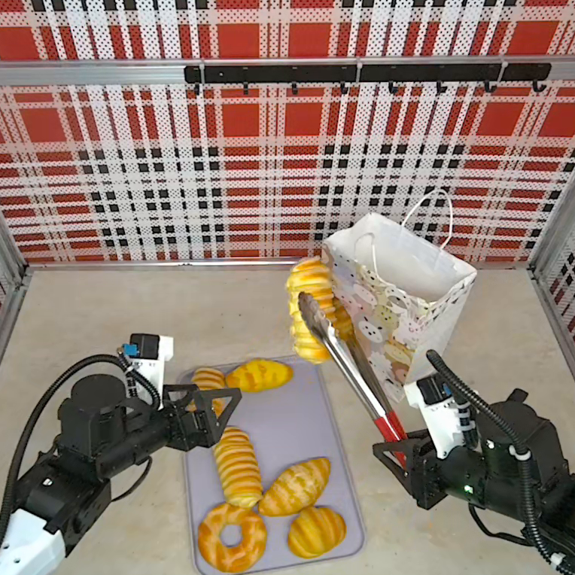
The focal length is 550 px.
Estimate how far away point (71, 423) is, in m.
0.554
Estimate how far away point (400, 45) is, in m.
0.901
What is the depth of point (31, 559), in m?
0.502
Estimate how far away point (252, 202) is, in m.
1.163
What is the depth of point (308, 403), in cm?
98.6
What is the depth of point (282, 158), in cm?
108.1
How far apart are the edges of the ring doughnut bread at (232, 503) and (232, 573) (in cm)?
10.0
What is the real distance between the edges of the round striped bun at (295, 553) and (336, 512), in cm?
8.6
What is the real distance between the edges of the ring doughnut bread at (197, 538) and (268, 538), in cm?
10.8
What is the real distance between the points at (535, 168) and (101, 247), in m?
0.930
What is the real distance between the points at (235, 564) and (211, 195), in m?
0.710
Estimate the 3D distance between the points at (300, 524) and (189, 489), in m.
0.190
